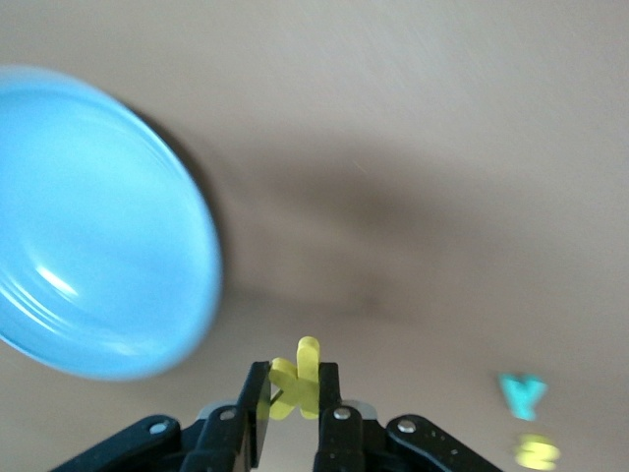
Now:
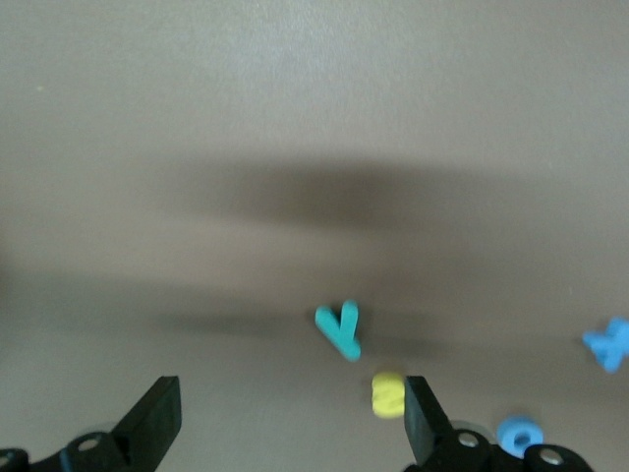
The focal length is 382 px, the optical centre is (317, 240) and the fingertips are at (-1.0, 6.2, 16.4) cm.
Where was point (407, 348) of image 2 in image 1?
[565, 420]
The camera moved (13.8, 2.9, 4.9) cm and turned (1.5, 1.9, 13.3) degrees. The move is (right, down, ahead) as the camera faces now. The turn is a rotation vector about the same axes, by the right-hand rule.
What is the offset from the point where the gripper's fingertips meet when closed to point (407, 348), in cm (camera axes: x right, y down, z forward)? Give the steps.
In image 1: (565, 420)
Lens distortion: small
With the camera's turn undone = (565, 420) rotated by (-1.5, -1.9, -13.3) degrees = (585, 368)
Shift in x = 585 - 407 = 178 px
Pixels from centre = 585 - 317 = 268 px
Depth = (focal length · move right - pixels from centre · move ahead) / shift = (382 · 13.8 - 268 · 4.9) / 178 = (5271.6 - 1313.2) / 178 = 3958.4 / 178 = 22.2 cm
Right of the camera = (x - centre x) · depth / focal length = (407 - 317) · 22.2 / 382 = 5.2 cm
Down from the camera = (y - centre y) · depth / focal length = (348 - 240) · 22.2 / 382 = 6.3 cm
Offset = (right, down, depth) - fingertips = (5.2, 6.3, 22.2) - (-1.0, 6.2, 16.4) = (6.2, 0.1, 5.8) cm
Is that point where the fingertips would close? no
